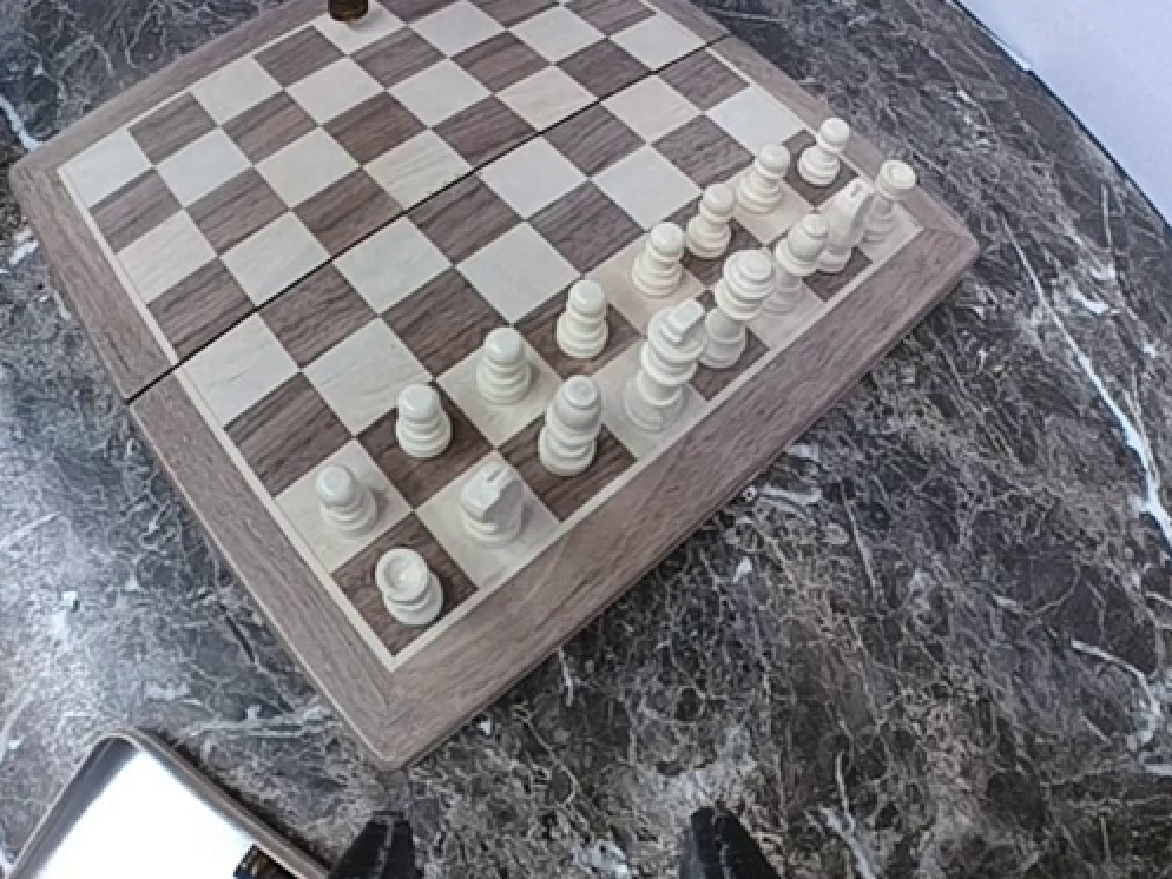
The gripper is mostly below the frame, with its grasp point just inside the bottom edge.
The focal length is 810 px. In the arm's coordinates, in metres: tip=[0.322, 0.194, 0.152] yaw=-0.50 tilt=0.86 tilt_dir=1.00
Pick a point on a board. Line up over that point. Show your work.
Board: at (291, 229)
Spot straight below the gripper: (514, 805)
Gap right in the picture: about -0.081 m
Gap up in the picture: about 0.185 m
Picture right, in the arm's axes = (cos(yaw), sin(yaw)) = (cos(-0.50), sin(-0.50)) = (0.878, -0.479)
Picture up, in the arm's axes = (-sin(yaw), cos(yaw)) = (0.479, 0.878)
Move = gap right * picture right + gap up * picture up = -0.081 * (0.878, -0.479) + 0.185 * (0.479, 0.878) = (0.017, 0.201) m
Target = tip + move = (0.322, 0.194) + (0.017, 0.201) = (0.339, 0.395) m
Distance to move = sqrt(0.017^2 + 0.201^2) = 0.202 m
Lined up already (within 0.02 m)? 0.202 >= 0.02, so no
